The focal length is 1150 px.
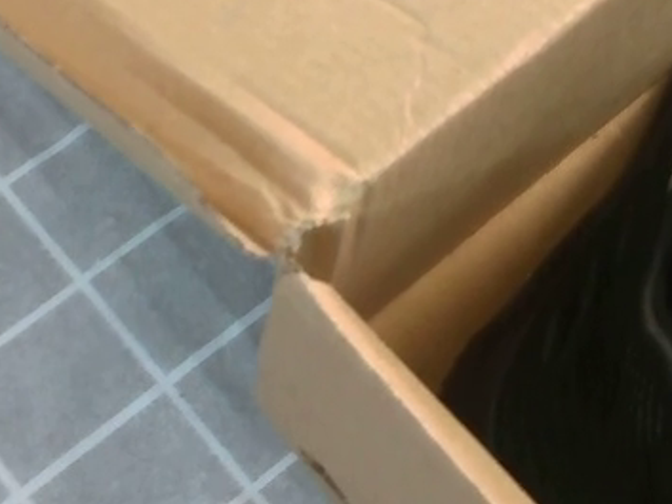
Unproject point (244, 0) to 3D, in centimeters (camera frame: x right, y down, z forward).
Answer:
(-2.1, -5.8, 27.0)

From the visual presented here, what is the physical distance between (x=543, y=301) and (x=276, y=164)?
11.1 cm

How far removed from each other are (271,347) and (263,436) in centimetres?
8.1

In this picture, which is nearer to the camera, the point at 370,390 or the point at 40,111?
the point at 370,390

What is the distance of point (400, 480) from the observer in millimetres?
248

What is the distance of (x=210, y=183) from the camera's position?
0.233 metres

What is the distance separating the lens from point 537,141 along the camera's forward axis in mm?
316

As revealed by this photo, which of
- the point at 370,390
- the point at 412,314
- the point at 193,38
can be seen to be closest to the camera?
the point at 370,390

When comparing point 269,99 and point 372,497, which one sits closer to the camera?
point 269,99

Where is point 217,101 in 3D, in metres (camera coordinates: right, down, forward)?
(-0.025, -0.032, 0.246)

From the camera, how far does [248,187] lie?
0.751ft

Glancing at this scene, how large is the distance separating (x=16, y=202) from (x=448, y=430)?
0.631ft

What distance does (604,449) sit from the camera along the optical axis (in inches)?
10.54

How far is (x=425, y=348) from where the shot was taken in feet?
1.138

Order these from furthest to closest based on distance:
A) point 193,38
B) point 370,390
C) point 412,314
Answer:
point 412,314
point 193,38
point 370,390

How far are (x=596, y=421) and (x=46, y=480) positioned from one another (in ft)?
0.512

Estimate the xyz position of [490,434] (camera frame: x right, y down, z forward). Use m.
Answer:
(0.040, 0.048, 0.300)

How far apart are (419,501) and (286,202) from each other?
2.84 inches

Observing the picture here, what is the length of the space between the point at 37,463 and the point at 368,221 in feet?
0.462

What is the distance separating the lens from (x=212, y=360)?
0.344 metres

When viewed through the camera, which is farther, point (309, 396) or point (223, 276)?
point (223, 276)

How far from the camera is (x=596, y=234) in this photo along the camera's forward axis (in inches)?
12.33

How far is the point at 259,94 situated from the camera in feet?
0.807
